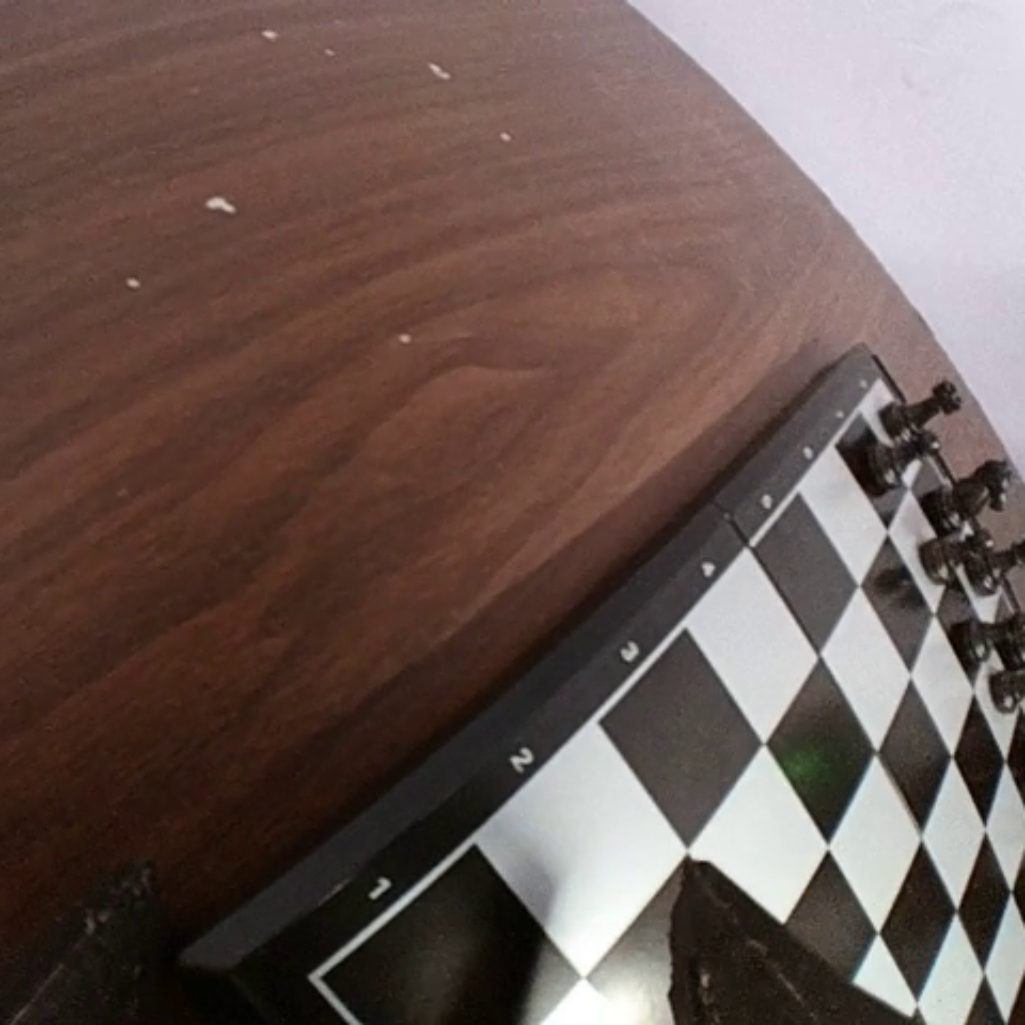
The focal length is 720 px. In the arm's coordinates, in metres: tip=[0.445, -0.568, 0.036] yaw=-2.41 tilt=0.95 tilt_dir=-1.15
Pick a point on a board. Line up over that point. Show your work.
Board: at (767, 710)
Spot straight below the gripper: (412, 904)
Gap right in the picture ≈ 0.080 m
Gap up in the picture ≈ 0.033 m
Picture right, in the arm's axes = (cos(yaw), sin(yaw)) = (cos(-2.41), sin(-2.41)) = (-0.744, -0.668)
Picture up, in the arm's axes = (-sin(yaw), cos(yaw)) = (0.668, -0.744)
Move = gap right × picture right + gap up × picture up = 0.080 × (-0.744, -0.668) + 0.033 × (0.668, -0.744) = (-0.037, -0.078) m
New position = tip + move = (0.445, -0.568) + (-0.037, -0.078) = (0.408, -0.646) m
Length of the move = √((-0.037)² + (-0.078)²) = 0.086 m
Already lined up (within 0.02 m)? 0.086 ≥ 0.02, so no
